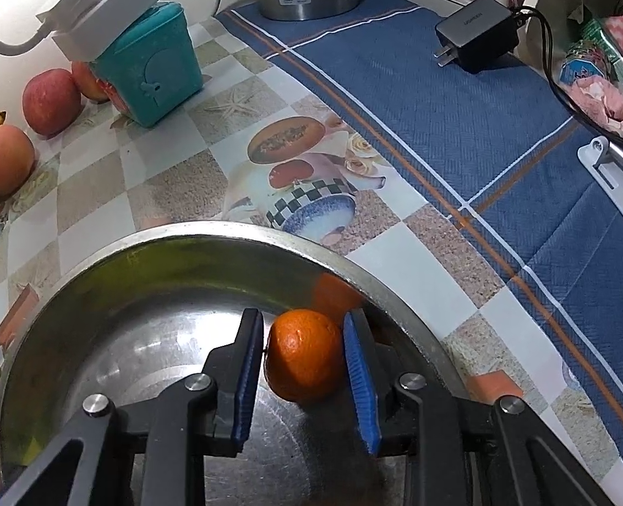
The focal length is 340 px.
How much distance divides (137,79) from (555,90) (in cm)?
35.3

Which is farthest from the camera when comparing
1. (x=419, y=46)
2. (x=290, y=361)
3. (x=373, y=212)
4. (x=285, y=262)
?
(x=419, y=46)

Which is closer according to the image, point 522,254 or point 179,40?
point 522,254

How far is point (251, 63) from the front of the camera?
0.27m

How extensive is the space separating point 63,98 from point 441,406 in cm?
39.4

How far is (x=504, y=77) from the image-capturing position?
0.754 ft

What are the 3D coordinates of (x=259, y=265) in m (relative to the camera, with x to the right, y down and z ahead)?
(-0.023, 0.006, 0.148)

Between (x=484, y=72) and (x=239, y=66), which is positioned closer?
(x=484, y=72)

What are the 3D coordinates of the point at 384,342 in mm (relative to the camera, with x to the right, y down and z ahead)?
(28, 35, 125)

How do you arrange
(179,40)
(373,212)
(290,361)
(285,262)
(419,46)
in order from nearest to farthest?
(290,361) < (285,262) < (373,212) < (179,40) < (419,46)

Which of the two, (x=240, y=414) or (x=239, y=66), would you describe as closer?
(x=240, y=414)

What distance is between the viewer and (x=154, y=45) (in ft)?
0.64

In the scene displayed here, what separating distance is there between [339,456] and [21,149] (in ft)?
1.19

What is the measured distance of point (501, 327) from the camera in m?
0.14

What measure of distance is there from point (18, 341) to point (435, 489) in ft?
0.65

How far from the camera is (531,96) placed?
0.22m

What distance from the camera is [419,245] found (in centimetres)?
16.7

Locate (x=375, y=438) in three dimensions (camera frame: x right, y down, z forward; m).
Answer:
(0.014, 0.041, 0.066)

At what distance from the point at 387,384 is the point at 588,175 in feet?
0.72

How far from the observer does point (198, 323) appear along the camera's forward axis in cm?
16.0

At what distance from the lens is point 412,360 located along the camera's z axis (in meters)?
0.12

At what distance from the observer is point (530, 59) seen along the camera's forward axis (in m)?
0.24
